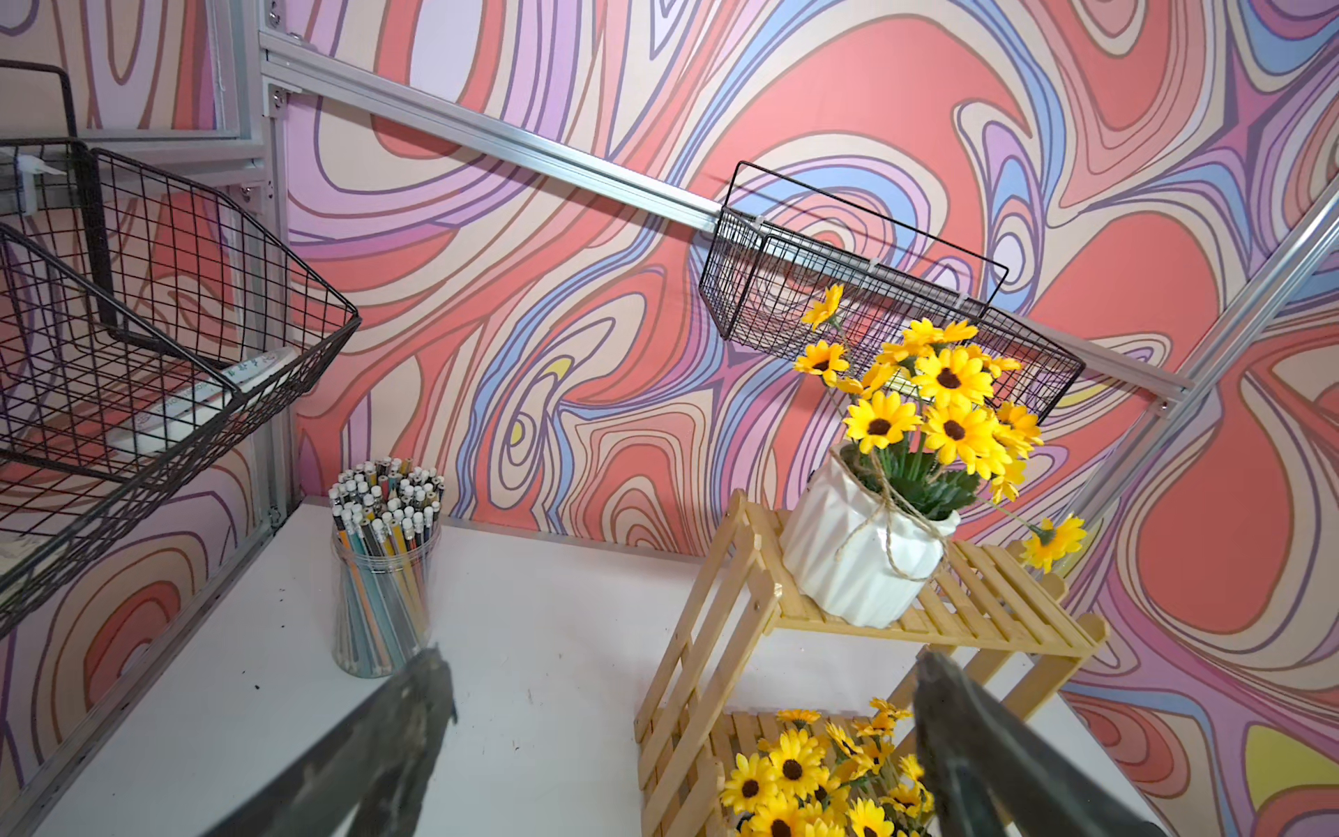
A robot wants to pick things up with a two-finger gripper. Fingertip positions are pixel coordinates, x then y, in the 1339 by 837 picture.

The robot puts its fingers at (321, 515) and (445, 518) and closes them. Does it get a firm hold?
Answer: Yes

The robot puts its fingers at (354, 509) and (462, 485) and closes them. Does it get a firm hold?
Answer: No

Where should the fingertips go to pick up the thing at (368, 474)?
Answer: [[324, 513], [446, 507]]

